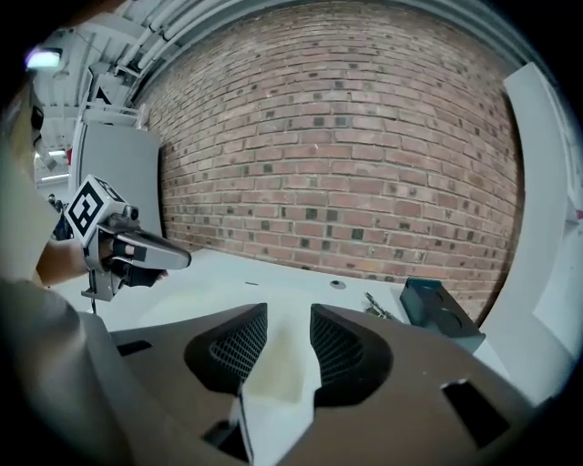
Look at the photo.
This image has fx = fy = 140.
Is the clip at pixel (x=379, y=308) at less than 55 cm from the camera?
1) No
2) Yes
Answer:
2
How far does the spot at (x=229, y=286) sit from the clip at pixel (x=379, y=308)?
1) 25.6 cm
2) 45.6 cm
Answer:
2
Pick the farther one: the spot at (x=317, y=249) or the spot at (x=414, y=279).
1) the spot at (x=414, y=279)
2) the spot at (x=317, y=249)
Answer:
2
